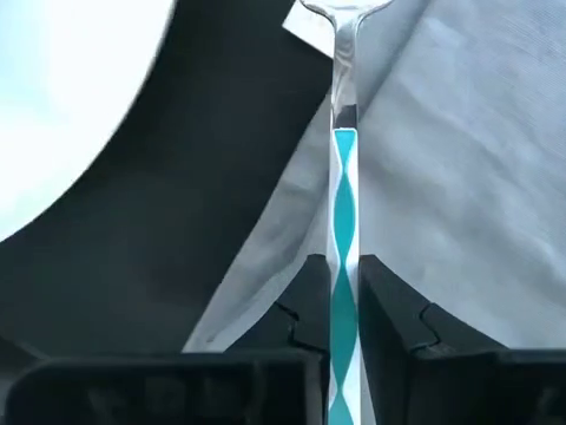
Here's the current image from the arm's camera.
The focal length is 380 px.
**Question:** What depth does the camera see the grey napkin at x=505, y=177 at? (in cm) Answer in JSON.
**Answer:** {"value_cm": 13.4}

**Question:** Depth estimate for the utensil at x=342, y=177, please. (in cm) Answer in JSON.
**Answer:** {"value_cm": 10.5}

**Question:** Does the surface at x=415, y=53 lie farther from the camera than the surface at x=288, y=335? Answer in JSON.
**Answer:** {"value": true}

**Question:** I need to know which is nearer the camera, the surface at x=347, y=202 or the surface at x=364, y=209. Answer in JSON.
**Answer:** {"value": "surface at x=347, y=202"}

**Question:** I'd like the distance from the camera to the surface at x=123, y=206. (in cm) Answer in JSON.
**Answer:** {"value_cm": 15.4}

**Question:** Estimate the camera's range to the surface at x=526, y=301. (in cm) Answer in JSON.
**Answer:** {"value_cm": 13.8}

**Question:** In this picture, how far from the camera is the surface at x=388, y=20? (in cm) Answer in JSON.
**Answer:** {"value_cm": 13.3}

